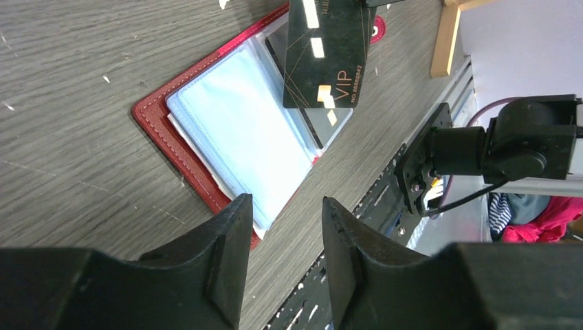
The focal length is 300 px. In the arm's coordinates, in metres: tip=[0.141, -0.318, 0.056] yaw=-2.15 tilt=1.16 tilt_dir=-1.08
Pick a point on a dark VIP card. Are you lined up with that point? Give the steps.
Dark VIP card: pixel (331, 23)
Going straight down, the gripper lands at: (235, 199)
Error right in the picture ≈ 0.029 m
Error up in the picture ≈ 0.102 m
Picture right, in the arm's axes = (cos(yaw), sin(yaw)) = (cos(-2.15), sin(-2.15)) = (-0.547, -0.837)
Picture up, in the arm's axes = (-sin(yaw), cos(yaw)) = (0.837, -0.547)
Move = error right × picture right + error up × picture up = 0.029 × (-0.547, -0.837) + 0.102 × (0.837, -0.547) = (0.070, -0.080) m
New position = tip + move = (0.141, -0.318) + (0.070, -0.080) = (0.211, -0.398) m
Distance to move = √(0.070² + (-0.080)²) = 0.106 m
Lined up (within 0.02 m)? 0.106 ≥ 0.02, so no
